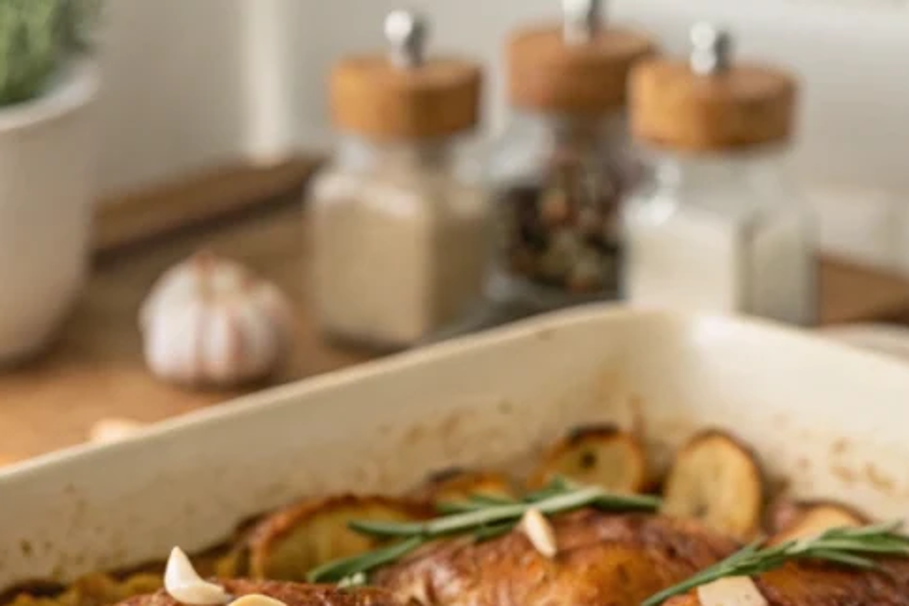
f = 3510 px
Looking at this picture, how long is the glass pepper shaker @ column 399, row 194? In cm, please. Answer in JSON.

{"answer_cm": 10.8}

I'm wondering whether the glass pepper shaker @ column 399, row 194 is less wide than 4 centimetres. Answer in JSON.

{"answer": false}

